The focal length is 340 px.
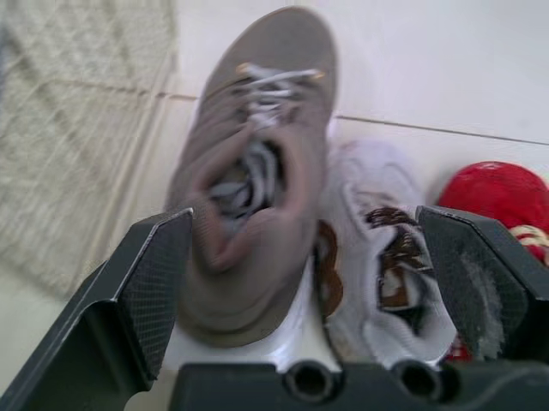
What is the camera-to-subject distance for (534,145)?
285 mm

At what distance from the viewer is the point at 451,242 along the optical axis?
0.276 feet

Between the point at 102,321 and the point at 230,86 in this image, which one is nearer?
the point at 102,321

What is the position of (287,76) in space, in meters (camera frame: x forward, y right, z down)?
(0.195, 0.007, -0.074)

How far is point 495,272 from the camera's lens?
6.7 centimetres

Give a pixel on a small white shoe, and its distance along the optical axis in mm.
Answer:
(386, 265), 148 mm

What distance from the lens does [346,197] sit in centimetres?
17.2

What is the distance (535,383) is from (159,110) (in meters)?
0.263

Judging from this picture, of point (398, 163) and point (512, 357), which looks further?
point (398, 163)

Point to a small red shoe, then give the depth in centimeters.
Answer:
(503, 196), 21.1 centimeters

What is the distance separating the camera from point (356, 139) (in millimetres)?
263

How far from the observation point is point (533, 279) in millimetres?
61

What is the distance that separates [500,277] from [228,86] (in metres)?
0.155

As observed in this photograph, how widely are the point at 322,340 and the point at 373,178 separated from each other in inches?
3.75

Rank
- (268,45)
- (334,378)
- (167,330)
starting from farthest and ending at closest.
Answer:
(268,45)
(167,330)
(334,378)

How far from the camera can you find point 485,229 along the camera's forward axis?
74 mm

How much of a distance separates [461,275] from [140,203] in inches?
7.61

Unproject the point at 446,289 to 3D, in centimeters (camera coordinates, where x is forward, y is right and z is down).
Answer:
(8.7, 4.5, 2.3)

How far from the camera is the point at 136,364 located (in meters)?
0.067
